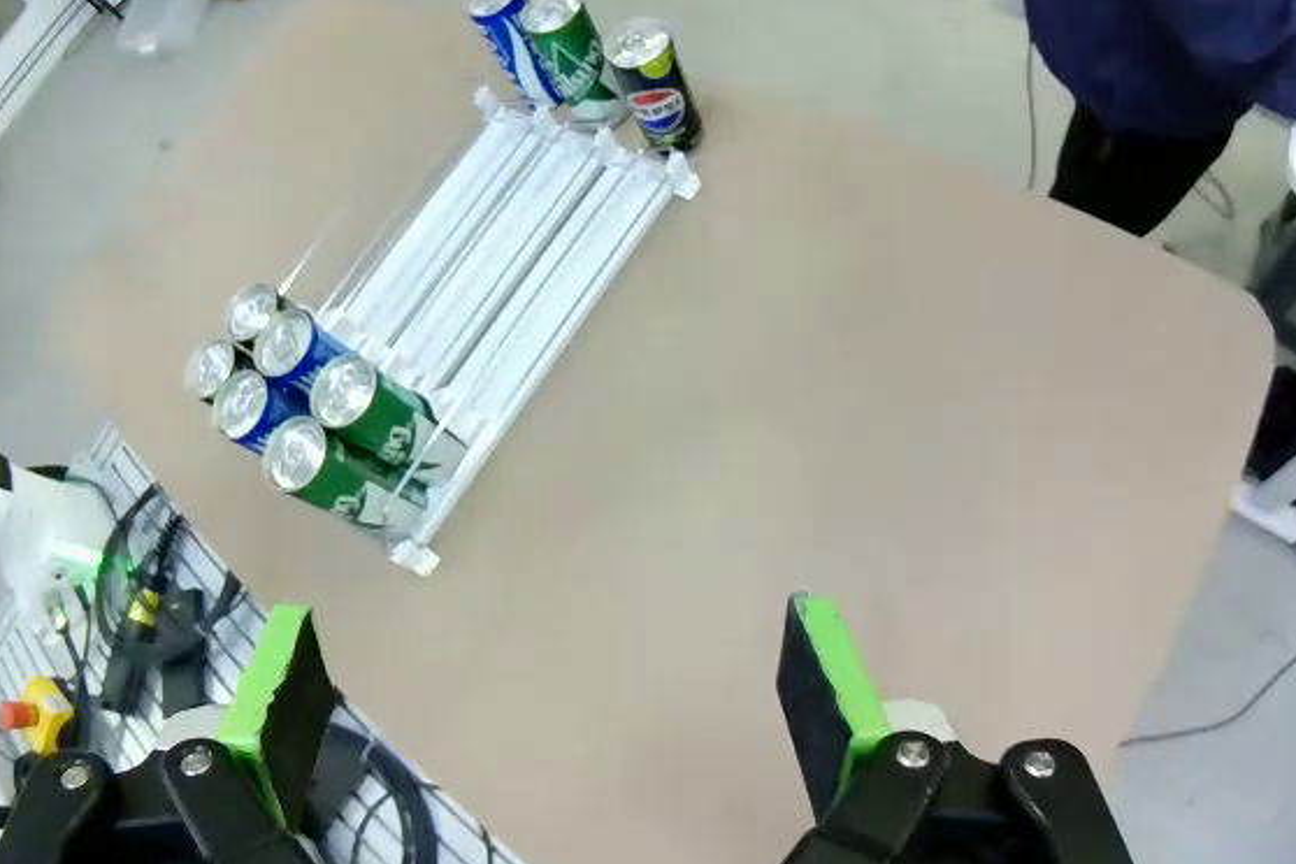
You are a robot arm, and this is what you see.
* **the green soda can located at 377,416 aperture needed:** 4.8 cm
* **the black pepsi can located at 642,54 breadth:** 4.7 cm
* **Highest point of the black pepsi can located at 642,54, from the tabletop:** 11.5 cm
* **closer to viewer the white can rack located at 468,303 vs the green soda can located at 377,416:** the green soda can
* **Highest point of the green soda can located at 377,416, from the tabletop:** 14.5 cm
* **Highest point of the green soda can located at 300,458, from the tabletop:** 14.5 cm
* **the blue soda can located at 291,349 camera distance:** 56.5 cm
